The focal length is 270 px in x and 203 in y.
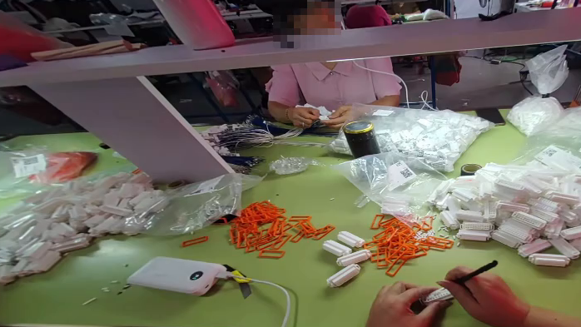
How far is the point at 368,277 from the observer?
1.304ft

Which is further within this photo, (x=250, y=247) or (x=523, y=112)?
(x=523, y=112)

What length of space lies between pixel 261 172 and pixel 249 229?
0.287 meters

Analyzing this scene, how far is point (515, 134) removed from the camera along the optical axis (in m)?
0.635

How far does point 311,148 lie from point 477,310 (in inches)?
29.59

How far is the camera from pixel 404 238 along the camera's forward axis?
43.2 cm

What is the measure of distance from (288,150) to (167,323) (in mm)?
630

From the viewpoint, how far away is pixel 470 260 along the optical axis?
13.57 inches

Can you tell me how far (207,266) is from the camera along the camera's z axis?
531 millimetres

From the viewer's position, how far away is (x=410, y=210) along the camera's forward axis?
473 millimetres

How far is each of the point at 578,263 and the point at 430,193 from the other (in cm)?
31.6

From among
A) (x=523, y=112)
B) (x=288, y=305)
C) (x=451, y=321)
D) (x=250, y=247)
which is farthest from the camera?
(x=523, y=112)

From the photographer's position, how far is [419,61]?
423.4 centimetres

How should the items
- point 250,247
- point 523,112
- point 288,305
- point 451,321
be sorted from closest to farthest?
1. point 451,321
2. point 288,305
3. point 250,247
4. point 523,112

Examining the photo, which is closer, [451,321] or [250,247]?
[451,321]

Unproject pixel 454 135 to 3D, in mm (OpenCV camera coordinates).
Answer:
(381, -109, 617)

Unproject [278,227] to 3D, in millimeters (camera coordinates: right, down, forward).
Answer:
(-30, 172, 600)

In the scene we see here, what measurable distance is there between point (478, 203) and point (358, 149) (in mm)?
302

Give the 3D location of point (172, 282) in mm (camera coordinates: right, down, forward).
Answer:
(-188, 262, 522)

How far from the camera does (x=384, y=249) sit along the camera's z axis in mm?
430

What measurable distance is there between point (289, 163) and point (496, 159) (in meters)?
0.525

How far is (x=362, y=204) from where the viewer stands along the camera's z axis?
56.4cm
